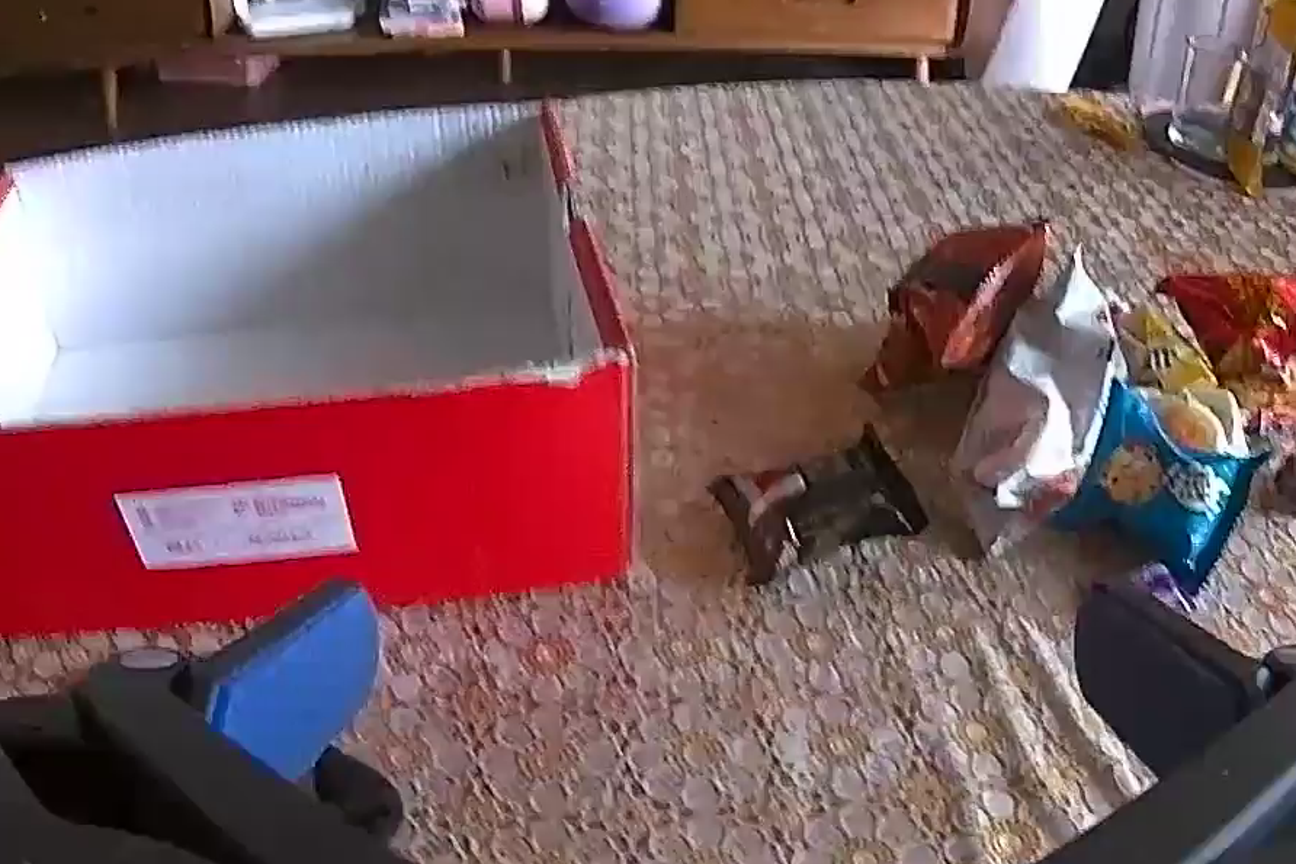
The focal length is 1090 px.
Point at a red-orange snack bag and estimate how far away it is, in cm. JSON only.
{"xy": [969, 282], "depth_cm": 45.1}
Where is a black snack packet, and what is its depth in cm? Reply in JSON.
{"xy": [824, 504], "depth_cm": 41.0}
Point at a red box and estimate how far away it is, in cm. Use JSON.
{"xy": [202, 373], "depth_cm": 49.7}
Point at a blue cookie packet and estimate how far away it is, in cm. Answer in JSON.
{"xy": [1171, 498], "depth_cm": 40.9}
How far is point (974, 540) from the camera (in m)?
0.436
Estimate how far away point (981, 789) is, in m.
0.335
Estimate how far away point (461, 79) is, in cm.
205.4
